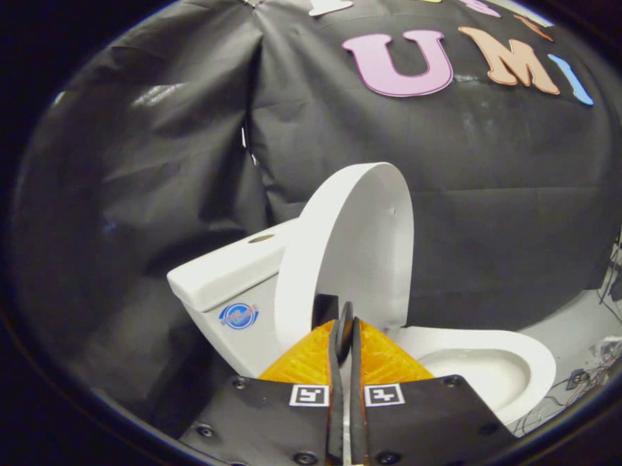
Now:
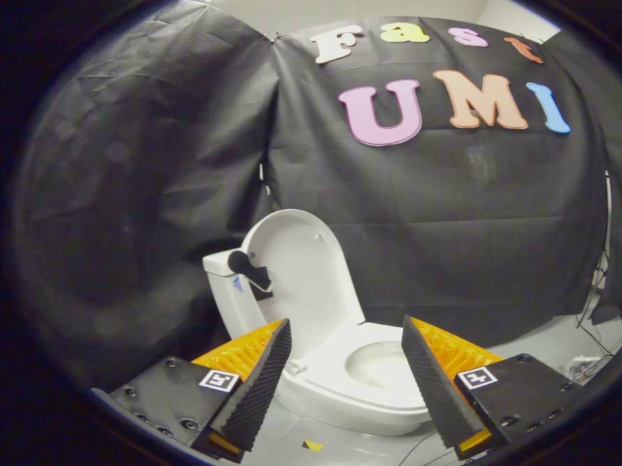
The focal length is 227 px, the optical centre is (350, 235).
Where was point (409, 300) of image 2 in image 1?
[446, 286]
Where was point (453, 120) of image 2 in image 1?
[490, 73]
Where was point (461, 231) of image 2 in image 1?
[507, 203]
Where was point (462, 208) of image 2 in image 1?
[508, 175]
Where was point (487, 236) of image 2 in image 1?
[534, 210]
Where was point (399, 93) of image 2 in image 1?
[421, 41]
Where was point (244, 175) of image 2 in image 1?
[219, 142]
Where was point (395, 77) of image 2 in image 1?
[412, 27]
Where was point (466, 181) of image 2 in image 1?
[509, 144]
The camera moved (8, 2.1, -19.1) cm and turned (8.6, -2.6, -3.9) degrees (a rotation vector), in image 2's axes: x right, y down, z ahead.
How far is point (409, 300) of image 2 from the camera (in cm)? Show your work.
Same point in image 1: (446, 286)
Lens distortion: too large to triangulate
Depth by eye ≈ 73.5 cm
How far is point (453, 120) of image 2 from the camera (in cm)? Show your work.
Same point in image 1: (490, 73)
Lens distortion: too large to triangulate
Depth by eye ≈ 61.2 cm
